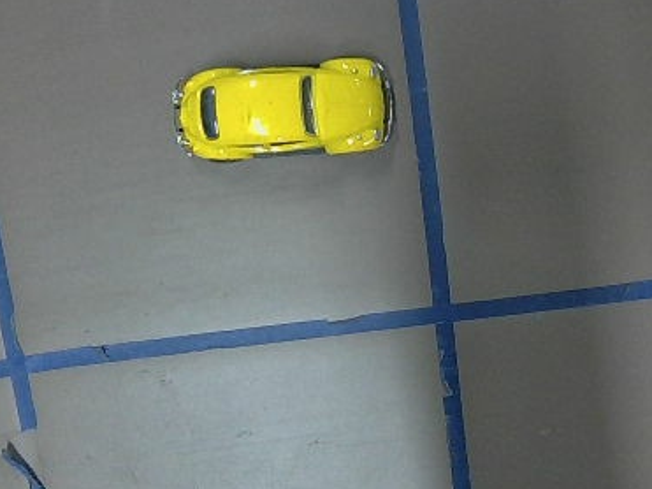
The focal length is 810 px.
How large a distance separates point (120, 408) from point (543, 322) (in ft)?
0.80

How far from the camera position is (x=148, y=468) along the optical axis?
470mm

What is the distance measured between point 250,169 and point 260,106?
0.163ft

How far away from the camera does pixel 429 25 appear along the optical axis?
0.44 m

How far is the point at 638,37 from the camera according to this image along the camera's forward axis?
0.43 meters

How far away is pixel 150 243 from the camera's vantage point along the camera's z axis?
1.501ft

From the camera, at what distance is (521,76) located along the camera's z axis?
43.5 cm

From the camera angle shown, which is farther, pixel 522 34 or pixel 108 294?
pixel 108 294

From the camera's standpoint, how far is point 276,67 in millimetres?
420

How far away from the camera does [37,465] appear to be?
0.47 m

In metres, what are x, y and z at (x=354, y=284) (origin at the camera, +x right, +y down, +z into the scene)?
(0.016, 0.022, 0.452)

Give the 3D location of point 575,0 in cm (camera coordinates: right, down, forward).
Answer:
(13.2, -12.8, 42.9)

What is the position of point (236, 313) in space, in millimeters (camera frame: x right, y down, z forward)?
(-50, 39, 458)

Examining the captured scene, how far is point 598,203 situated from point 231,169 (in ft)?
0.66

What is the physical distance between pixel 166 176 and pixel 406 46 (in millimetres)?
148

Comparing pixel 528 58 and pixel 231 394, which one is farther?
pixel 231 394

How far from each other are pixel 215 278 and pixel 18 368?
0.12 meters

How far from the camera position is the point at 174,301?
46.0cm

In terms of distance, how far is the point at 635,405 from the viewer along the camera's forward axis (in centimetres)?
44.7

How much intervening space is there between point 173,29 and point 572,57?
213 millimetres

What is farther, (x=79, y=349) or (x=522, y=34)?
(x=79, y=349)
